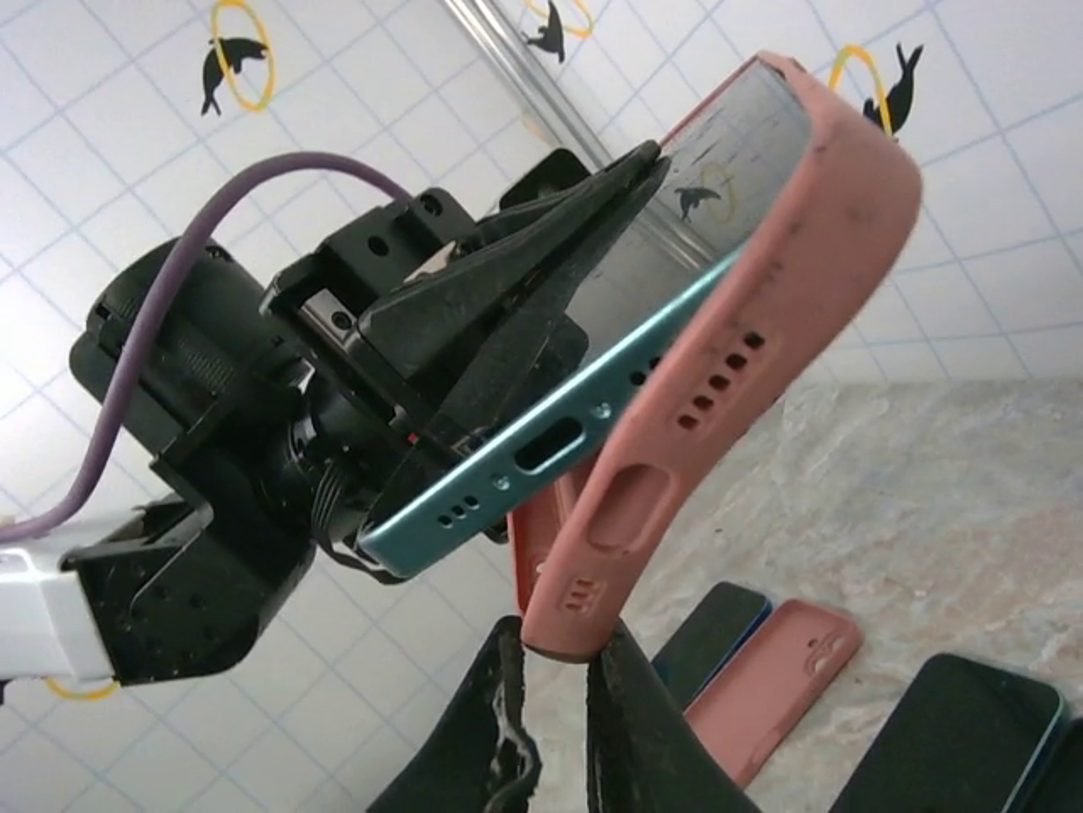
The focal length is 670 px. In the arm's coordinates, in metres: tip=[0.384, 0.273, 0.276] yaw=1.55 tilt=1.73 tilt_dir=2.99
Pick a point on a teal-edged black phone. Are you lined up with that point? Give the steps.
Teal-edged black phone: pixel (542, 451)
Where the gripper would land if lowered vertically: below the picture
Gap right in the picture ≈ 0.015 m
Gap up in the picture ≈ 0.007 m
Picture right, in the arm's axes = (cos(yaw), sin(yaw)) = (cos(1.55), sin(1.55)) = (0.021, 1.000)
Picture up, in the arm's axes = (-sin(yaw), cos(yaw)) = (-1.000, 0.021)
Move = gap right · picture right + gap up · picture up = 0.015 · (0.021, 1.000) + 0.007 · (-1.000, 0.021) = (-0.007, 0.015) m
Target = tip + move = (0.384, 0.273) + (-0.007, 0.015) = (0.377, 0.288) m
Length of the move = √((-0.007)² + 0.015²) = 0.017 m
Lined up (within 0.02 m)? 0.017 < 0.02, so yes
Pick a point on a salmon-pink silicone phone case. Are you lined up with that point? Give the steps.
Salmon-pink silicone phone case: pixel (760, 322)
Where the gripper would land if lowered vertically: below the picture
Gap right in the picture ≈ 0.045 m
Gap up in the picture ≈ -0.020 m (measured parallel to the ground, though from here the point appears above the landing spot)
Picture right, in the arm's axes = (cos(yaw), sin(yaw)) = (cos(1.55), sin(1.55)) = (0.021, 1.000)
Picture up, in the arm's axes = (-sin(yaw), cos(yaw)) = (-1.000, 0.021)
Move = gap right · picture right + gap up · picture up = 0.045 · (0.021, 1.000) + (-0.020) · (-1.000, 0.021) = (0.021, 0.045) m
Target = tip + move = (0.384, 0.273) + (0.021, 0.045) = (0.405, 0.318) m
Length of the move = √(0.021² + 0.045²) = 0.050 m
Lined up (within 0.02 m)? 0.050 ≥ 0.02, so no
